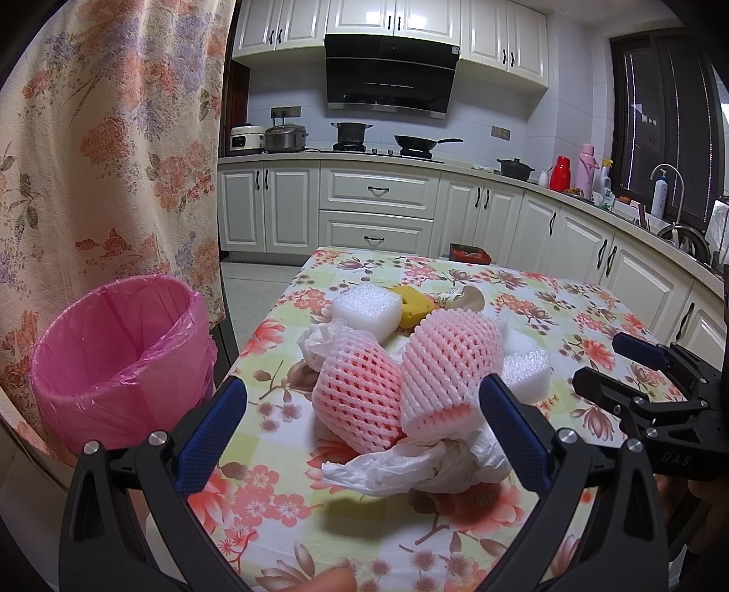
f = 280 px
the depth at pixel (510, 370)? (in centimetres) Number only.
19.9
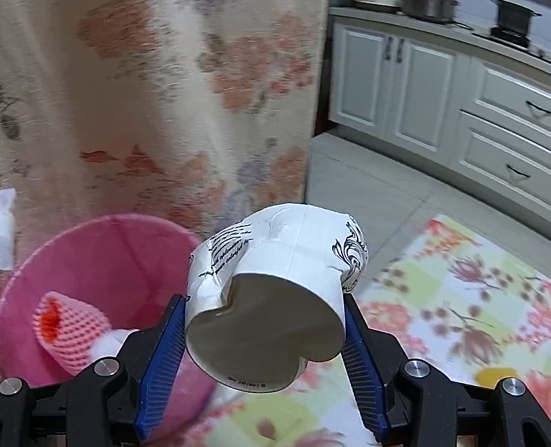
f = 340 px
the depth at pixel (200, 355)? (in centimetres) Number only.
10.4
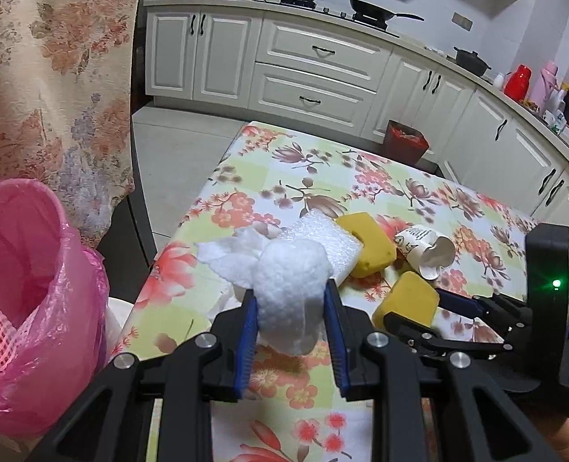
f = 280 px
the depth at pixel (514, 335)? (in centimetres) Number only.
13.3
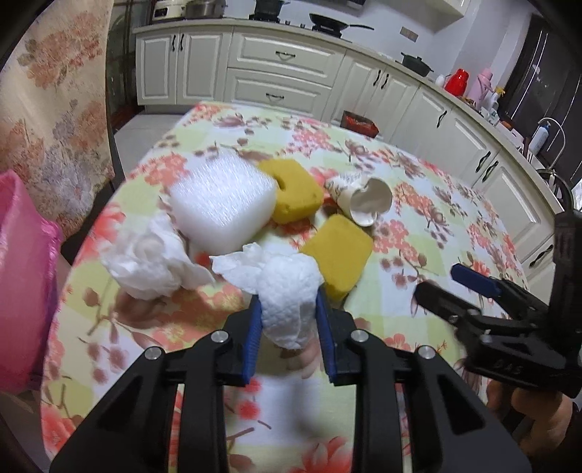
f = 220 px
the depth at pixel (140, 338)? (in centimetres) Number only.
12.6
